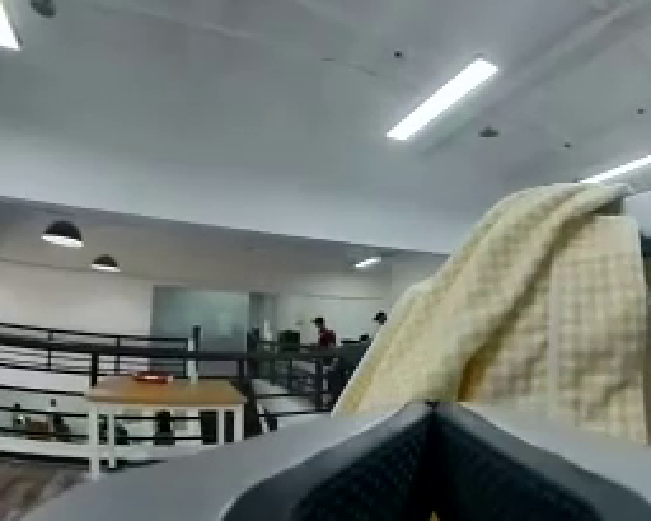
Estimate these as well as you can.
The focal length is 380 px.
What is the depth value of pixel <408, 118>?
Depth: 300.2 centimeters.
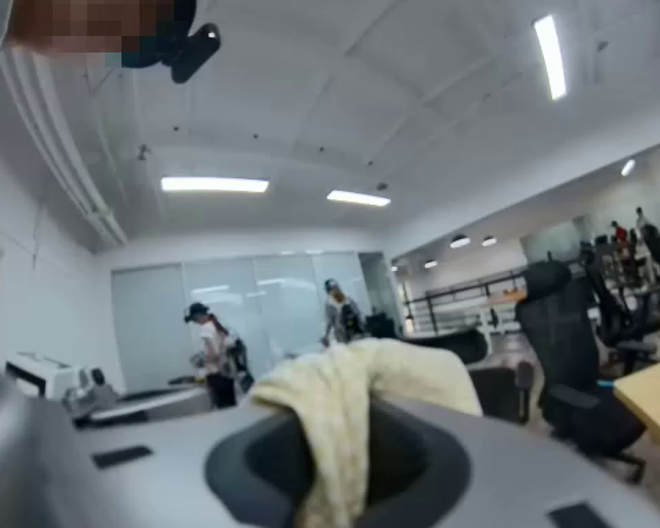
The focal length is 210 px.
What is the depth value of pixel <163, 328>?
Depth: 258.5 centimeters.
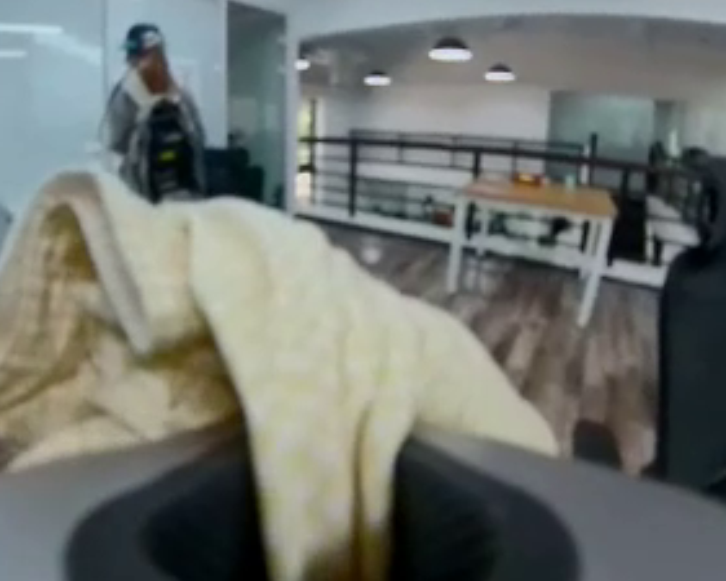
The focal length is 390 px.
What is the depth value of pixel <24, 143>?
Depth: 200.2 centimeters.
